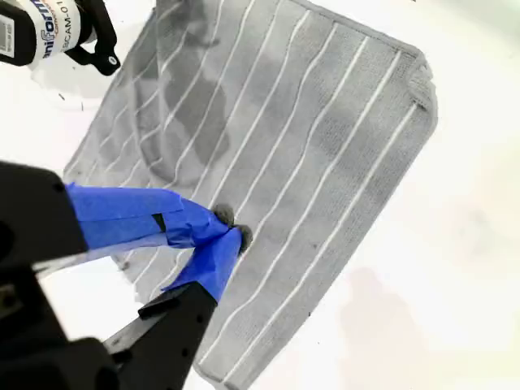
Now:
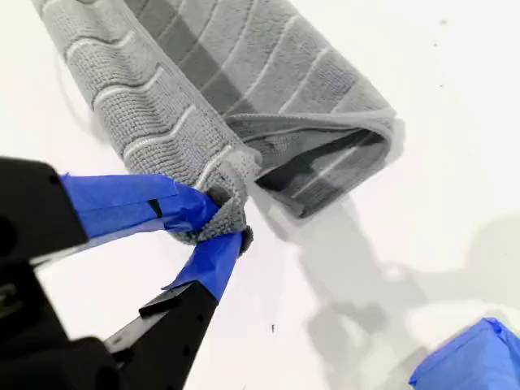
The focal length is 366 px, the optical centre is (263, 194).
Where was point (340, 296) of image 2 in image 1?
out of view
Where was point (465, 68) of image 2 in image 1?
[345, 348]
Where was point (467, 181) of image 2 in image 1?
out of view
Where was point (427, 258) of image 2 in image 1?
out of view
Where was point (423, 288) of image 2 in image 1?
out of view
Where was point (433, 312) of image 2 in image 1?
out of view
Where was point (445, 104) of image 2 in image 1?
[336, 372]
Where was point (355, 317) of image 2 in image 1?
out of view
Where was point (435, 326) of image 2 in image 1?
out of view
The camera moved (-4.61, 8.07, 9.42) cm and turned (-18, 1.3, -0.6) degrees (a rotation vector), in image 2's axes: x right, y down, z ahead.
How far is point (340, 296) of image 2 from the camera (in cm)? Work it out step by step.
Same point in image 1: out of view, so can't triangulate
Estimated depth ~ 20.8 cm
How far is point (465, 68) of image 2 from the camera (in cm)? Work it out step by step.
Same point in image 1: (345, 348)
Lens distortion: small
With the camera's turn undone = (345, 348) rotated by (18, -1.3, 0.6) degrees = (330, 225)
Parallax in y = 225 - 68 = 157 px
Pixels from centre = 225 - 194 = 31 px
Depth = (focal length * move down - pixels from centre * move ahead) / parallax = (366 * 8.07 - 31 * 9.42) / 157 = (2953.62 - 292.02) / 157 = 2661.6 / 157 = 17.0 cm
